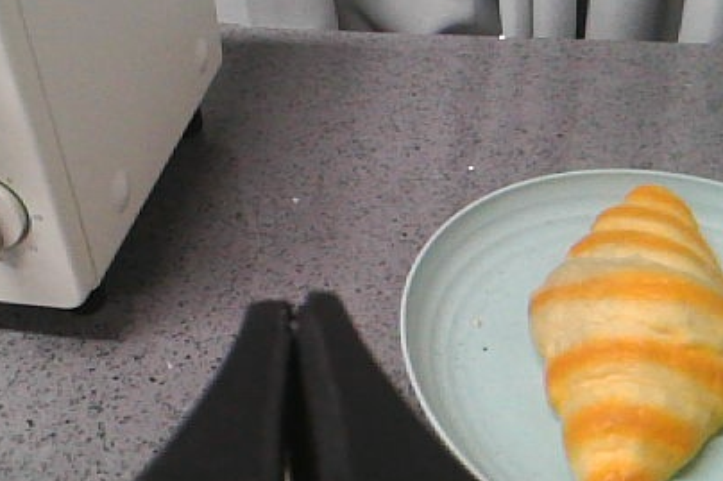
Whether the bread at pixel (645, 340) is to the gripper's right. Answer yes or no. Yes
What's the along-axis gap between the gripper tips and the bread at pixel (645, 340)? To be level with the bread at pixel (645, 340), the gripper must still advance 15.8 centimetres.
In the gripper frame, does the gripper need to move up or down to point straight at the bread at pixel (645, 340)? For pointing at the bread at pixel (645, 340), the required vertical shift in the gripper's frame is down.
